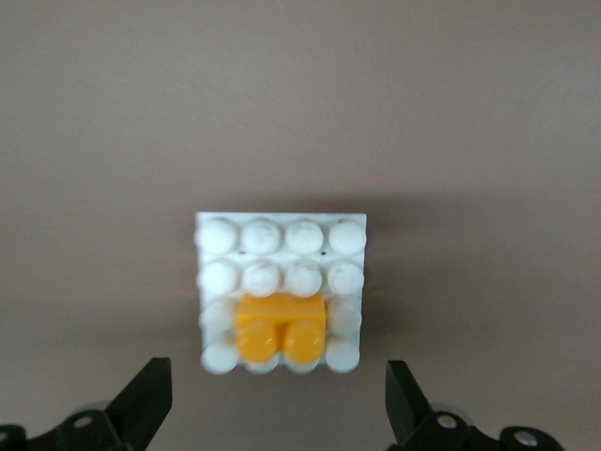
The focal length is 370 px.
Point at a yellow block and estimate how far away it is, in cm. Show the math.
Position in the image: (285, 323)
Edge pixels: (237, 328), (325, 328)
Apparent size = 325 − 237 = 88 px
True size ≈ 6.1 cm
Depth = focal length × true size / apparent size = 370 × 6.1 / 88 = 25.6 cm
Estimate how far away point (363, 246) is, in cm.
27.8
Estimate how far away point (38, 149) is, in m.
0.27
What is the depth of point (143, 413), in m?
0.12
